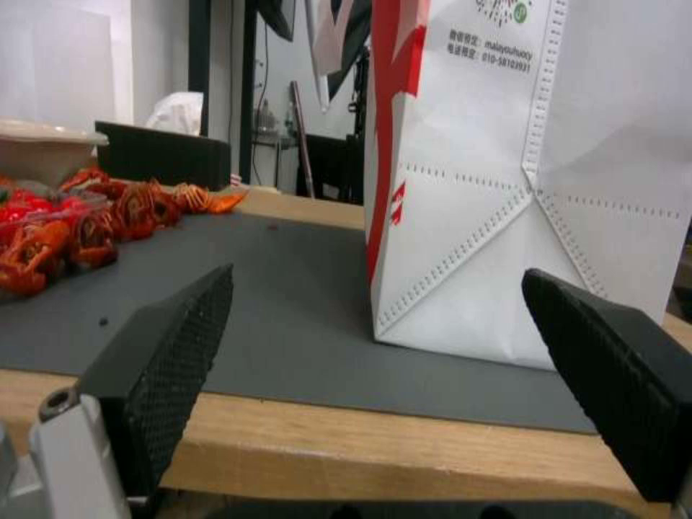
Q: What's the depth to the point at (278, 387) (m)? Just the number.
A: 0.193
Q: The point at (269, 179) vs the point at (669, 275): is the first one nearer the camera? Yes or no?
A: no
Q: Tell me how far into the scene the point at (44, 466) sits, measured from the camera. I need it in m. Just the number.
A: 0.060
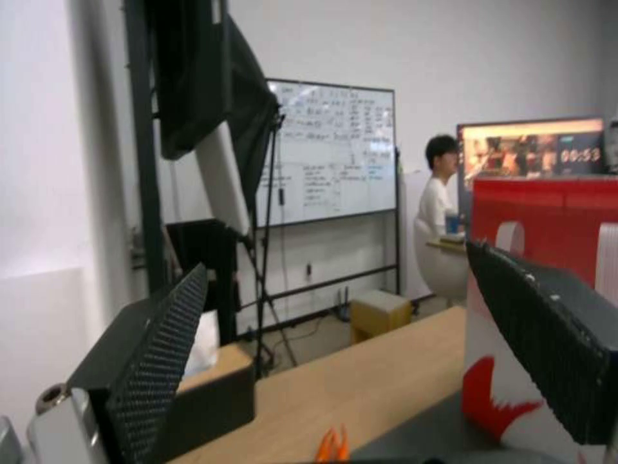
Q: What's the depth to the point at (441, 196) (m)? Just the number.
A: 2.165
Q: The point at (193, 225) vs the point at (215, 410): is the first one nearer the camera? Yes or no?
A: no
Q: Tell me how far into the scene the point at (579, 253) sits, measured from the camera. I need it in m. Just the number.
A: 0.332
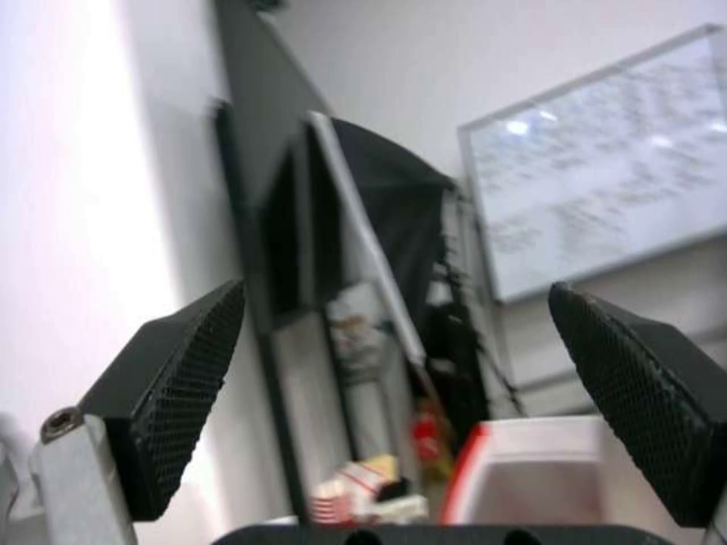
Q: What's the depth to the point at (478, 30) (m)? Just the number.
A: 2.459
Q: The point at (563, 113) vs the point at (18, 138): is the first one nearer the camera? Yes or no?
A: no
Q: Tell me how far into the scene the point at (298, 338) sits, measured from the camera. I need it in m. Just the number.
A: 1.064
